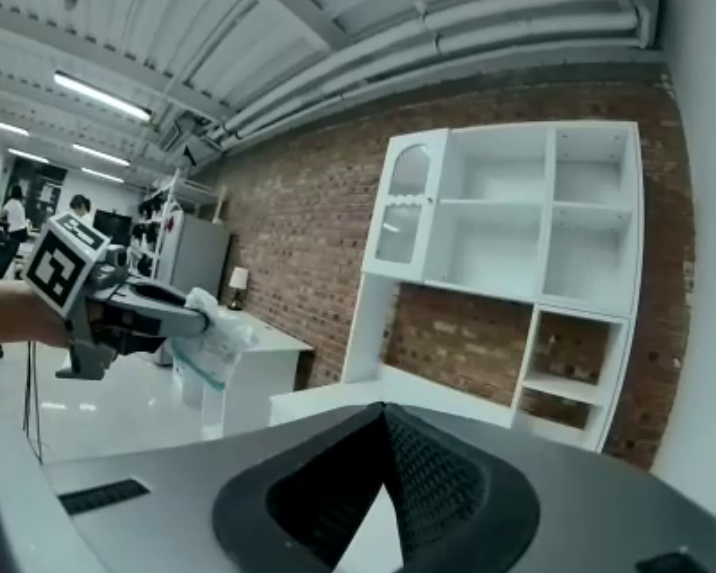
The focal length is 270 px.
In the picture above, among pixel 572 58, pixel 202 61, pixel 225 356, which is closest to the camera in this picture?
pixel 225 356

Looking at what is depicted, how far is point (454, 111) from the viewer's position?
1308mm

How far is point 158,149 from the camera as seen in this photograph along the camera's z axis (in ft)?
13.475

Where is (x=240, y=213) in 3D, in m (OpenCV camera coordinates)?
(-1.277, -0.772, 2.759)

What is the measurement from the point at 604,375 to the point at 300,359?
1.703 metres

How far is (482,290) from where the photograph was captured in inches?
33.06

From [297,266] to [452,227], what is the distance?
4.043 feet

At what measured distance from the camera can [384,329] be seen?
136.2 cm

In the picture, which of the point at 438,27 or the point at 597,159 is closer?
the point at 597,159

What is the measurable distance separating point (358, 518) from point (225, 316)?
0.268 meters

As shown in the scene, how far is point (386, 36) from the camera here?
110.7 cm

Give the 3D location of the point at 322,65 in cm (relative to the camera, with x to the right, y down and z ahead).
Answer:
(-26.3, -141.3, 143.0)

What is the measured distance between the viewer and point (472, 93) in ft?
4.082

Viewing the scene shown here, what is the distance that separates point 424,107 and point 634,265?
1440 millimetres

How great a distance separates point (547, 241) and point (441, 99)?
1193mm

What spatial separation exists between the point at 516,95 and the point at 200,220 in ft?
9.072

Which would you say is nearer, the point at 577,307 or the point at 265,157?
the point at 577,307

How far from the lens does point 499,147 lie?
0.962m

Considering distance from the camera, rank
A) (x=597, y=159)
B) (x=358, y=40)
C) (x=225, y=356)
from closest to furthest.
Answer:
(x=225, y=356), (x=597, y=159), (x=358, y=40)

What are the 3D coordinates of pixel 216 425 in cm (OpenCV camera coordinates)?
(-91.3, 89.0, 155.9)

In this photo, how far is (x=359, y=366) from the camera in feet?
4.127

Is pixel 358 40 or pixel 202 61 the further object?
pixel 202 61

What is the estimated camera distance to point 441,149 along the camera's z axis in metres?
0.984
